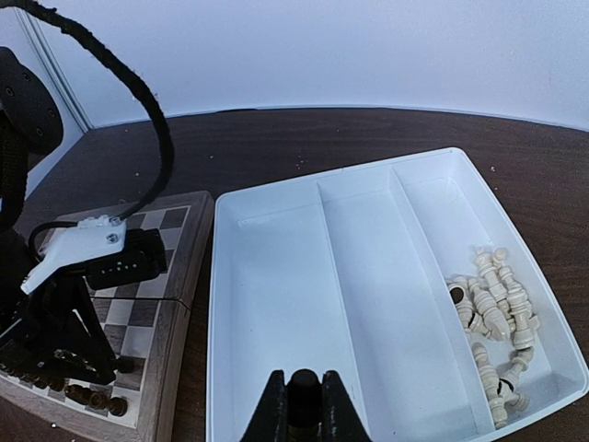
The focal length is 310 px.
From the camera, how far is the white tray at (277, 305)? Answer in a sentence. It's roughly 268 millimetres from the lens.
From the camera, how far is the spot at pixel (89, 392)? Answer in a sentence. It's roughly 190 millimetres from the lens.
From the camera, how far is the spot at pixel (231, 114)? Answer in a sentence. It's roughly 530 millimetres from the lens.
